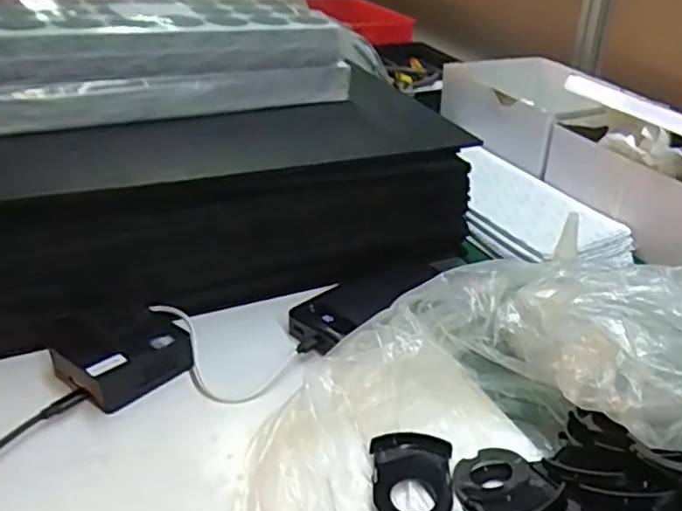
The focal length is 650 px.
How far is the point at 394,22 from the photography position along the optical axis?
146.1cm

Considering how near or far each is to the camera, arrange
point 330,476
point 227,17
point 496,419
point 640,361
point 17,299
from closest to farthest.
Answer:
point 640,361
point 330,476
point 496,419
point 17,299
point 227,17

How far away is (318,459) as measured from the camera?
0.436m

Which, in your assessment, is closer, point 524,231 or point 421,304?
point 421,304

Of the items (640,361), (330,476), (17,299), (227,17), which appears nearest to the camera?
(640,361)

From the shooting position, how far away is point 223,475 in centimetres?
45.5

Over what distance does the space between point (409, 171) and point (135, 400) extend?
314mm

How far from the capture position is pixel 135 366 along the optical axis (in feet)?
1.699

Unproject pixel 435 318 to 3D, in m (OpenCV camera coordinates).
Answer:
(0.078, 0.052, 0.524)

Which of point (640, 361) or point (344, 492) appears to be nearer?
point (640, 361)

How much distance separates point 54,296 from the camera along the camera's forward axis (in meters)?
0.550

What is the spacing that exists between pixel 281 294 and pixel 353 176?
5.27 inches

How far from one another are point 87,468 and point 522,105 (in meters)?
0.647

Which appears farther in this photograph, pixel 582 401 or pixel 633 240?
pixel 633 240

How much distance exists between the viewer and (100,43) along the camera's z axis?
24.05 inches

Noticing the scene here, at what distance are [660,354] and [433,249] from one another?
30.8cm

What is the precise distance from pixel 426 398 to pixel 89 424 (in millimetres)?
243

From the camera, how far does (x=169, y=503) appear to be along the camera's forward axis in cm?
43.7

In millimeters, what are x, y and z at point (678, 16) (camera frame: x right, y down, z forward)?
(860, -616, 1574)

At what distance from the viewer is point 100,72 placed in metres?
0.618

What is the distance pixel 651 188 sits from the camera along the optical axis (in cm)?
67.6

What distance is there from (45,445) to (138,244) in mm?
162

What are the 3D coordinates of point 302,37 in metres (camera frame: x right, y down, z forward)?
(-0.036, -0.221, 0.692)
